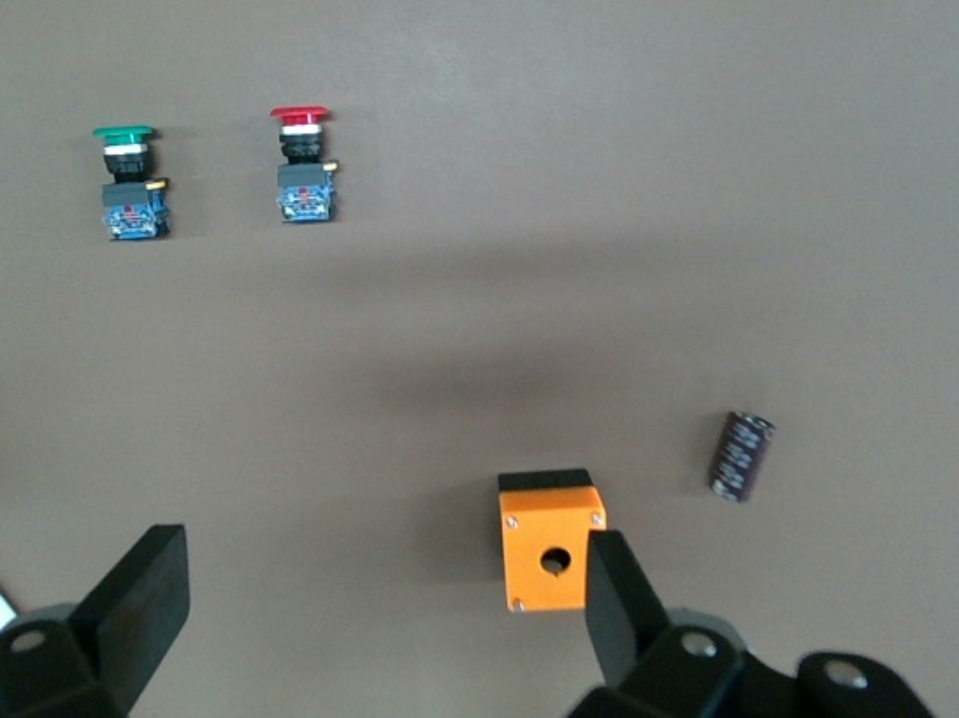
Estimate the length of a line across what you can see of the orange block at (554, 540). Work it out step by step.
Actual span ≈ 9.7 cm
Opposite edges: (550, 471), (558, 607)
Apparent span = sqrt((558 - 550)^2 + (607 - 471)^2) = 136 px
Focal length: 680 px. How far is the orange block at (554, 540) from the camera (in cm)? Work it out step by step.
Depth = focal length * actual span / apparent span = 680 * 9.7 / 136 = 48.5 cm
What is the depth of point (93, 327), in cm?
52.1
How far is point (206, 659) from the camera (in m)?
0.582
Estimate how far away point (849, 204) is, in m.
0.483
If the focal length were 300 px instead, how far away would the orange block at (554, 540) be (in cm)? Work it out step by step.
Depth = focal length * actual span / apparent span = 300 * 9.7 / 136 = 21.4 cm
